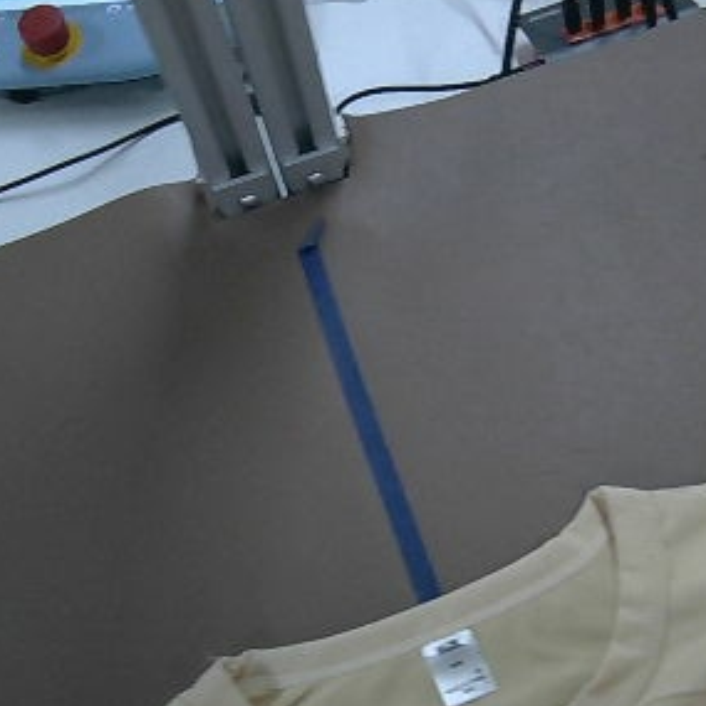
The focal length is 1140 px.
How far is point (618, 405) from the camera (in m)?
0.474
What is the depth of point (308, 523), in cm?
46.9
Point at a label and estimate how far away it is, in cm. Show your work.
Pixel: (457, 662)
Edges: (446, 638), (472, 700)
Size in pixels = √((472 - 446)² + (700 - 638)²) = 67 px
True size ≈ 2.5 cm
Depth = focal length · true size / size in pixels = 1140 · 2.5 / 67 = 42.5 cm
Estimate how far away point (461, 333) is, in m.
0.496
